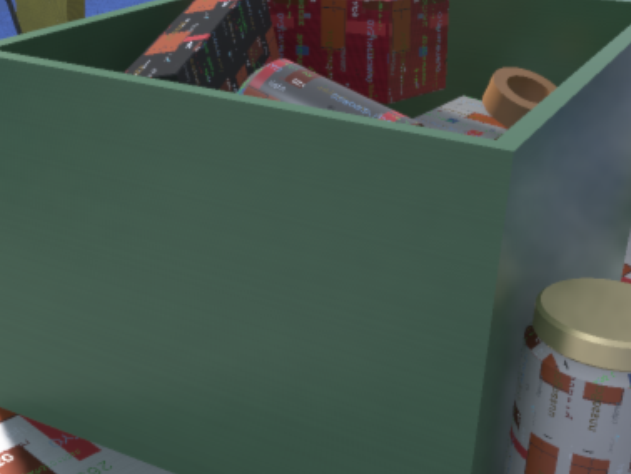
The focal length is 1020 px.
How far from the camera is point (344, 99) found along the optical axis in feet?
1.689

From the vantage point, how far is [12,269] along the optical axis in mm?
568

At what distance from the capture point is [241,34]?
63.3cm

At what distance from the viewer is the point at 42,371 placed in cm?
58.6

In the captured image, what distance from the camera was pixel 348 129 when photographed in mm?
444

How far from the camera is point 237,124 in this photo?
0.468 m

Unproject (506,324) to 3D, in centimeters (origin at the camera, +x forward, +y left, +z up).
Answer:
(47.4, -8.8, -4.0)

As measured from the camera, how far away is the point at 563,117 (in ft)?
1.600

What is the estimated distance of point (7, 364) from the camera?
23.53 inches

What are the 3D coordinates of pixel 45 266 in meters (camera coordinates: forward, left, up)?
(0.555, 0.149, -0.016)

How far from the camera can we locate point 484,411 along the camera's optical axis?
47.3cm
